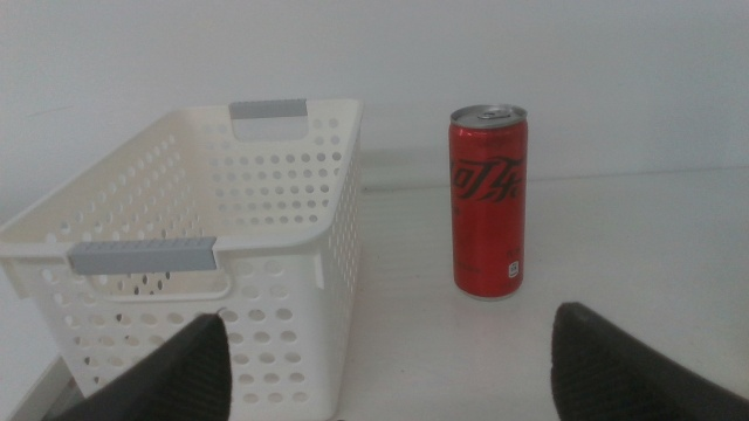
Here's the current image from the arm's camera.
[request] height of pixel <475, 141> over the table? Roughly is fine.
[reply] 142 mm.
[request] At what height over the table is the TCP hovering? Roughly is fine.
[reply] 187 mm.
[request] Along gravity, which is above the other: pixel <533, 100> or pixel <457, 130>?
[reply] Pixel <457, 130>.
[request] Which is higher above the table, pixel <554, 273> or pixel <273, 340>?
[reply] Pixel <273, 340>.
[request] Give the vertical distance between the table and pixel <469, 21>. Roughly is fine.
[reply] 187 mm.
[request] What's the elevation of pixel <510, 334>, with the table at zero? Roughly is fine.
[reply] 0 mm.
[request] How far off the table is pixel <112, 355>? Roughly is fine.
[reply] 77 mm.
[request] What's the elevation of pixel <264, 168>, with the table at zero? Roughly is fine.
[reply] 84 mm.
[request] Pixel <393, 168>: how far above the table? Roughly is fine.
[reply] 24 mm.
